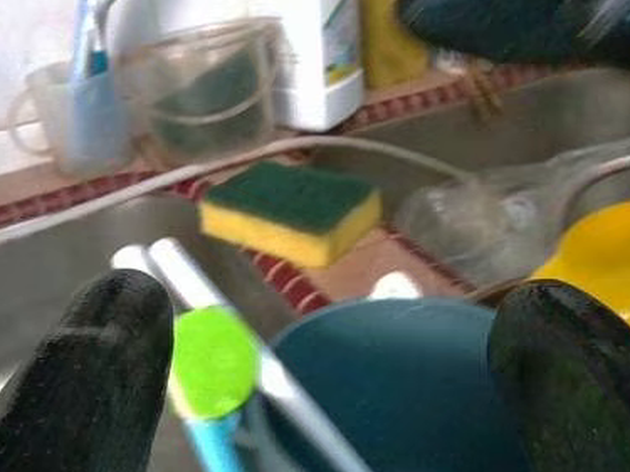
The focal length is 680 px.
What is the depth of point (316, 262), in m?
0.402
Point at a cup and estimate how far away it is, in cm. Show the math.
Pixel: (83, 115)
Edges: (69, 64), (69, 173)
Size in pixels = 173 - 64 = 109 px
Real size ≈ 8.4 cm
Depth = focal length × real size / size in pixels = 680 × 8.4 / 109 = 52.4 cm
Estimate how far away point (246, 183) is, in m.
0.444
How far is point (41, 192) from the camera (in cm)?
53.1
